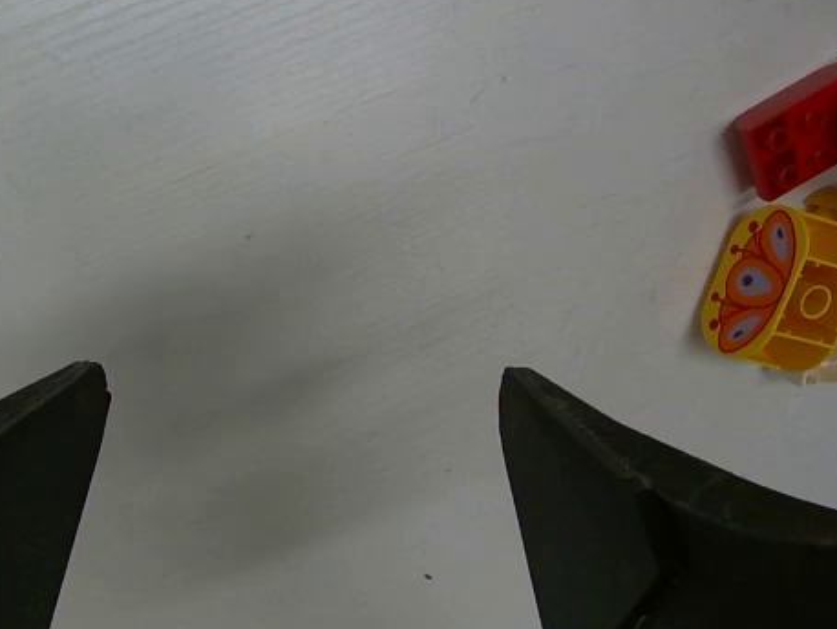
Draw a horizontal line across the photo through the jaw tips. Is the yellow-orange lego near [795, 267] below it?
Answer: No.
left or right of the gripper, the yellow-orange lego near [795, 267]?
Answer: Right.
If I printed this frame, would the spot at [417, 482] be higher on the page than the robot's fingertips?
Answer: No.
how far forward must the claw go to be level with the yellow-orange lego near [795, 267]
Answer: 97 mm.
